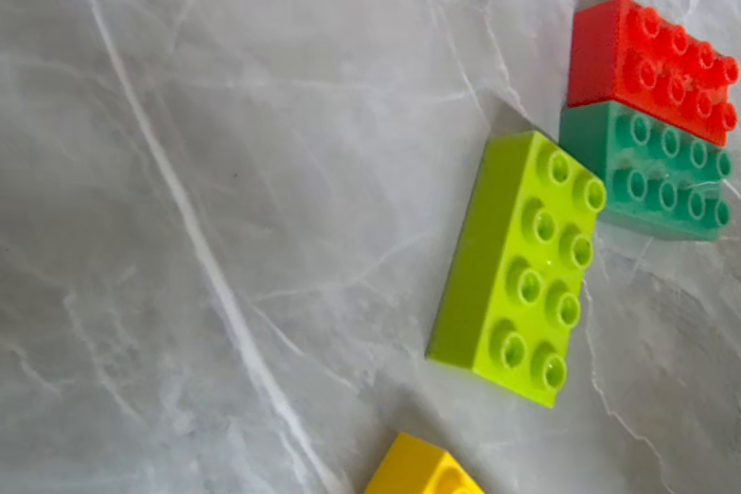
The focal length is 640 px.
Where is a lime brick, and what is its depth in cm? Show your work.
Position in the image: (510, 311)
Edges: (492, 381), (558, 147)
Apparent size = sqrt((558 - 492)^2 + (381 - 147)^2) = 243 px
True size ≈ 6.1 cm
Depth = focal length * true size / apparent size = 640 * 6.1 / 243 = 16.1 cm
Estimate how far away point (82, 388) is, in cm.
12.6
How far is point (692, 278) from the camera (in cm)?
24.7
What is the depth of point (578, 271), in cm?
18.1
